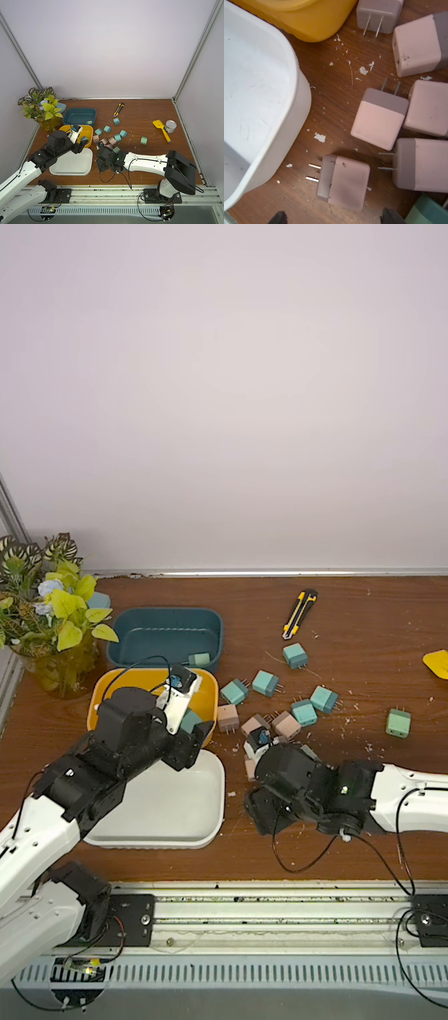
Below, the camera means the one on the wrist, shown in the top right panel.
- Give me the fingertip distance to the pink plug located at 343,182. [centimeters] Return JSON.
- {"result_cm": 5.6}
